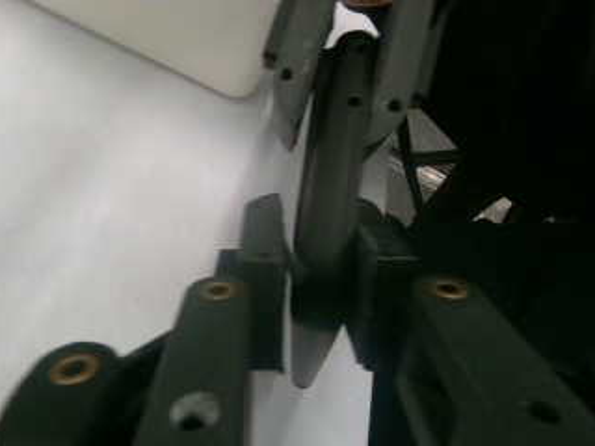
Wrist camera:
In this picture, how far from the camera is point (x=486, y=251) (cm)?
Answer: The depth is 33.5 centimeters.
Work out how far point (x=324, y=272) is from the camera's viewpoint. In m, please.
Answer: I'd estimate 0.086 meters.
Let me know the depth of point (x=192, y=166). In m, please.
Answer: 0.272 meters.
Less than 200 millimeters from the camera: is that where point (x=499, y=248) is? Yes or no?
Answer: No
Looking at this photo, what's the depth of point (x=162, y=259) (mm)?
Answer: 231 millimeters from the camera.
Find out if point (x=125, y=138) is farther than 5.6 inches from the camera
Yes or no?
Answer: Yes
